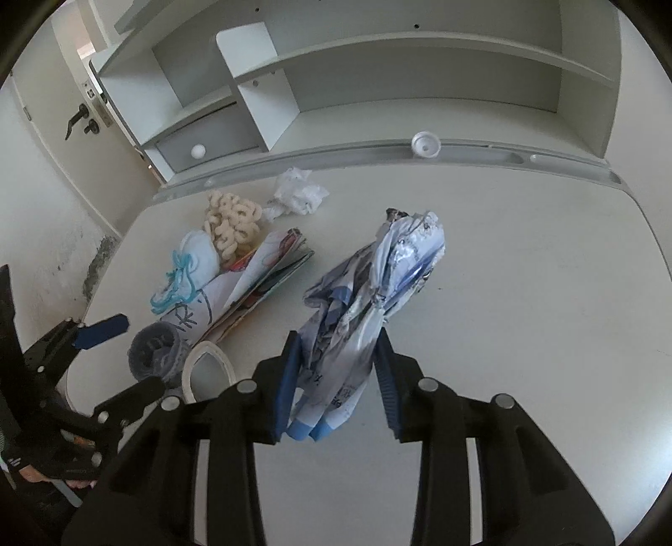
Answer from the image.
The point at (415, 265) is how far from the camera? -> 115 millimeters
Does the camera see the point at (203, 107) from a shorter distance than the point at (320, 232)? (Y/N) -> N
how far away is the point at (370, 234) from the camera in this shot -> 193 millimeters
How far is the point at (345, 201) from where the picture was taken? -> 221 millimeters
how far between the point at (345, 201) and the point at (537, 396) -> 209 millimeters
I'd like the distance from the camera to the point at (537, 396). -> 101 millimeters
